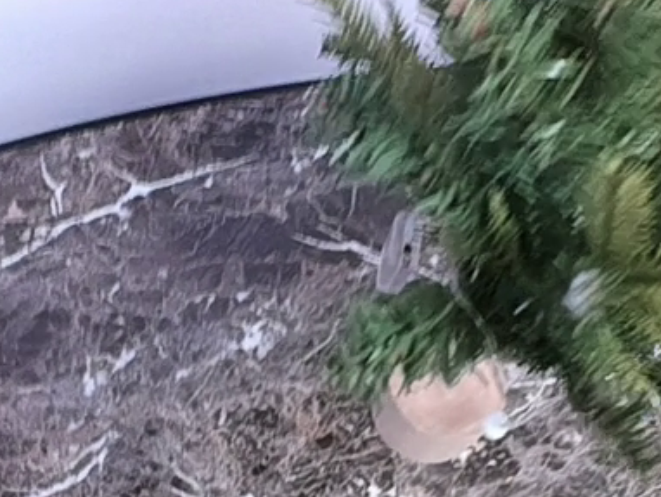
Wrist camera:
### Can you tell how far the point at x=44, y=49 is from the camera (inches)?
17.6 in

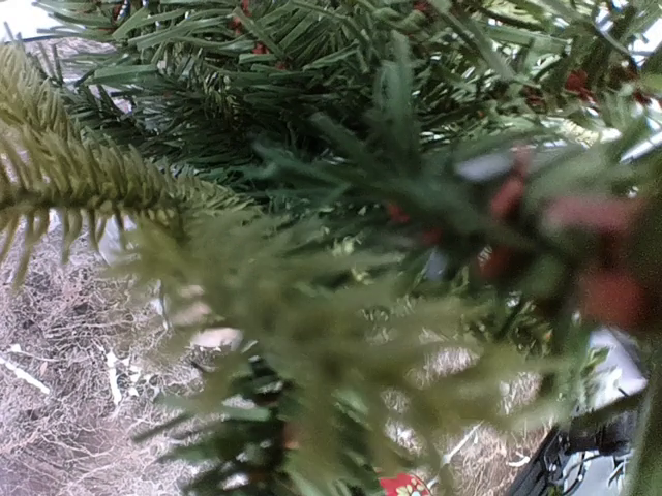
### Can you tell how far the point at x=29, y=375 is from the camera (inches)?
7.3 in

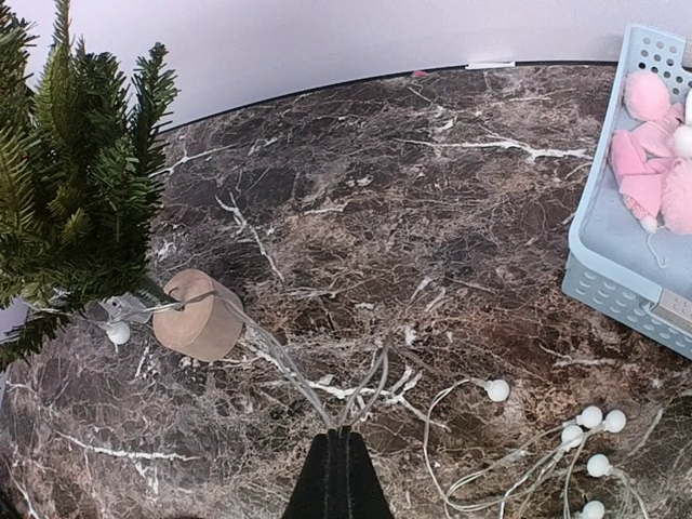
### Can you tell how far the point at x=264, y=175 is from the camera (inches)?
16.7 in

